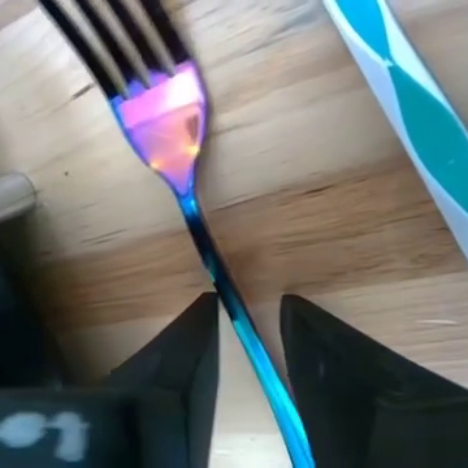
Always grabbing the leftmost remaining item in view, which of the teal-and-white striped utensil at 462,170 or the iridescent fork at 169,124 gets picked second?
the teal-and-white striped utensil
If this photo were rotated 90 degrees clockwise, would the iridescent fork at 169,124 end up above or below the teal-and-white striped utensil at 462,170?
above
